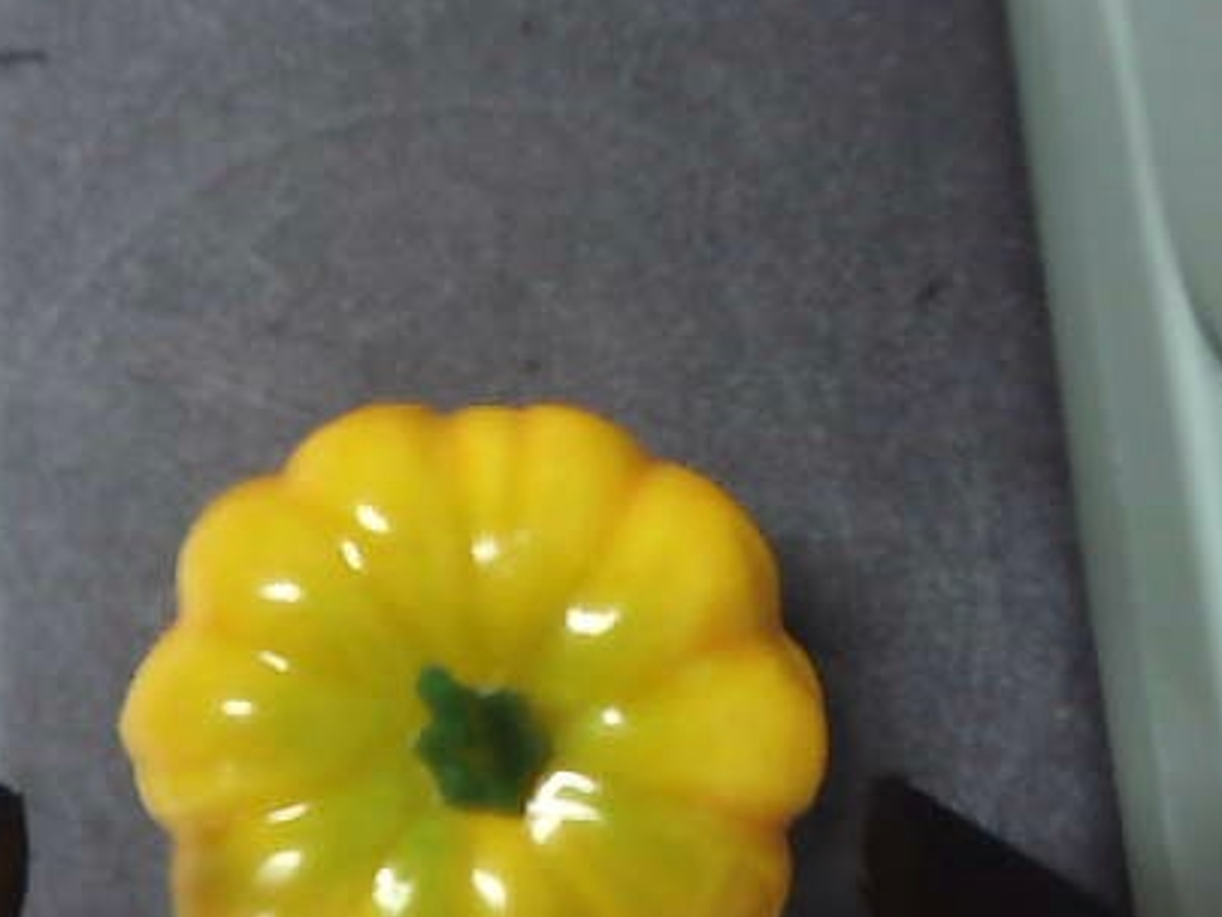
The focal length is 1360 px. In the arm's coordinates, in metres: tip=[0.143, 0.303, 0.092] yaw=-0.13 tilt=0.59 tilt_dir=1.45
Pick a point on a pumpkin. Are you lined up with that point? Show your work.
Pumpkin: pixel (479, 742)
Going straight down, the gripper lands at: (454, 827)
Offset right in the image ≈ 0.003 m
Offset up in the image ≈ 0.007 m
Image right, in the arm's axes = (cos(yaw), sin(yaw)) = (cos(-0.13), sin(-0.13)) = (0.992, -0.130)
Image up, in the arm's axes = (-sin(yaw), cos(yaw)) = (0.130, 0.992)
Move = offset right · image right + offset up · image up = 0.003 · (0.992, -0.130) + 0.007 · (0.130, 0.992) = (0.004, 0.007) m
Goal = tip + move = (0.143, 0.303) + (0.004, 0.007) = (0.147, 0.310) m
Length of the move = √(0.004² + 0.007²) = 0.008 m
Lined up (within 0.02 m)? 0.008 < 0.02, so yes
